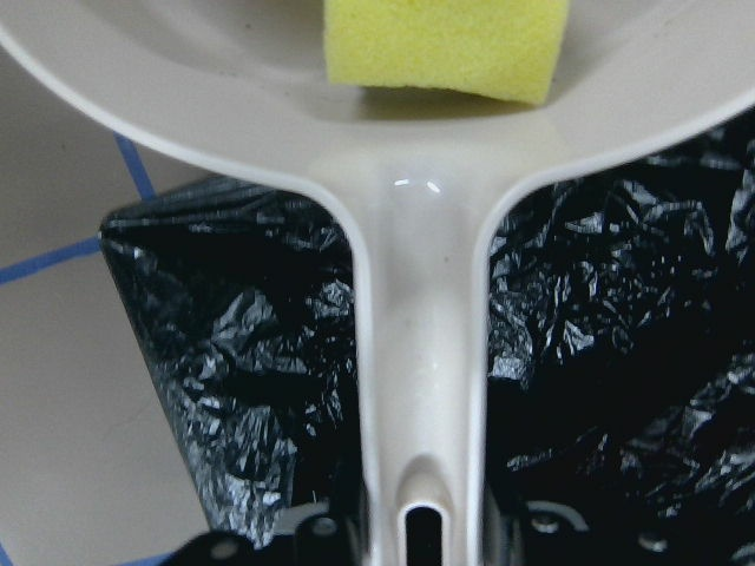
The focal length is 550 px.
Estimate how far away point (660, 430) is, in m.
0.290
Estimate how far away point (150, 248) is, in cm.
23.8
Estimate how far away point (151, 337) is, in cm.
24.2
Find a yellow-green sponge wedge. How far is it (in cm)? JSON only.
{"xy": [488, 47], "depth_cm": 15.9}
